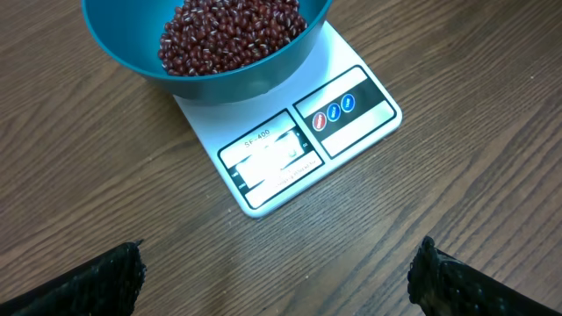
**Question:** Give the along-axis distance from the fingertip plane to the bowl @ (x=220, y=81). (Unit: centimetres) Round it. Return JSON.
**Answer:** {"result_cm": 9}

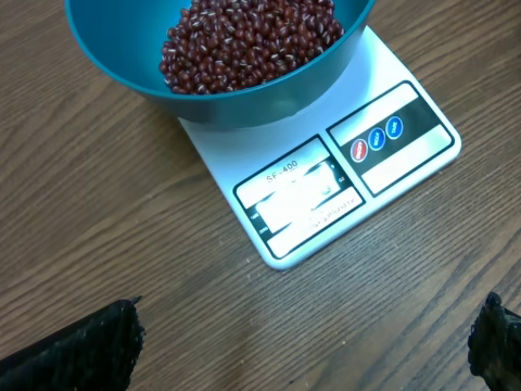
**Question:** Give the along-axis distance from the fingertip plane to the bowl @ (x=245, y=103). (Unit: centimetres) Round it. Return JSON.
**Answer:** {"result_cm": 10}

